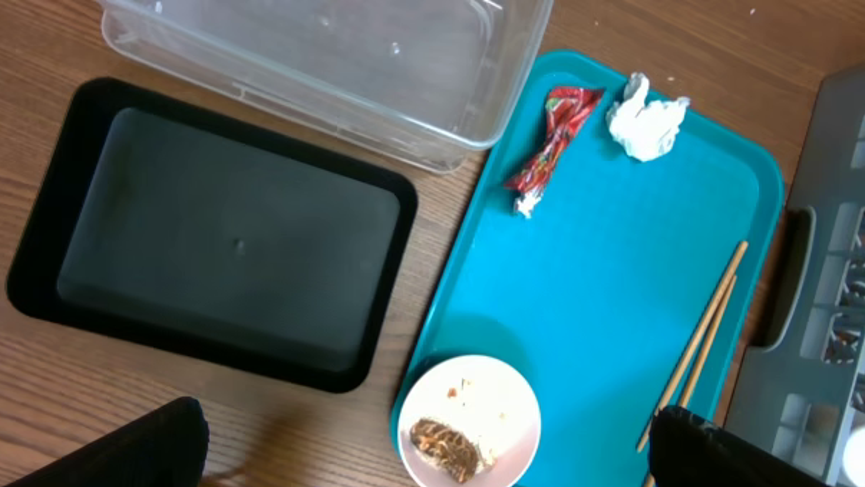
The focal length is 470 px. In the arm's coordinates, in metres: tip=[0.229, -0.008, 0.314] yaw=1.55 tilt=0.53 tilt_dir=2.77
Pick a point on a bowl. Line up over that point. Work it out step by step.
Bowl: at (472, 394)
Spot straight below the gripper: (356, 310)
Gap right in the picture ≈ 0.102 m
Gap up in the picture ≈ -0.073 m
Picture right, in the arm's axes = (cos(yaw), sin(yaw)) = (cos(1.55), sin(1.55)) = (0.021, 1.000)
Picture up, in the arm's axes = (-sin(yaw), cos(yaw)) = (-1.000, 0.021)
Move = gap right * picture right + gap up * picture up = 0.102 * (0.021, 1.000) + (-0.073) * (-1.000, 0.021) = (0.075, 0.100) m
Goal = tip + move = (0.229, -0.008) + (0.075, 0.100) = (0.304, 0.092) m
Distance to move = sqrt(0.075^2 + 0.100^2) = 0.125 m
Already lined up (within 0.02 m)? 0.125 >= 0.02, so no
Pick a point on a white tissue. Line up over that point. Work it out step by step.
White tissue: at (644, 124)
Spot straight below the gripper: (356, 310)
Gap right in the picture ≈ 0.258 m
Gap up in the picture ≈ 0.173 m
Picture right, in the arm's axes = (cos(yaw), sin(yaw)) = (cos(1.55), sin(1.55)) = (0.021, 1.000)
Picture up, in the arm's axes = (-sin(yaw), cos(yaw)) = (-1.000, 0.021)
Move = gap right * picture right + gap up * picture up = 0.258 * (0.021, 1.000) + 0.173 * (-1.000, 0.021) = (-0.168, 0.262) m
Goal = tip + move = (0.229, -0.008) + (-0.168, 0.262) = (0.061, 0.254) m
Distance to move = sqrt((-0.168)^2 + 0.262^2) = 0.311 m
Already lined up (within 0.02 m)? 0.311 >= 0.02, so no
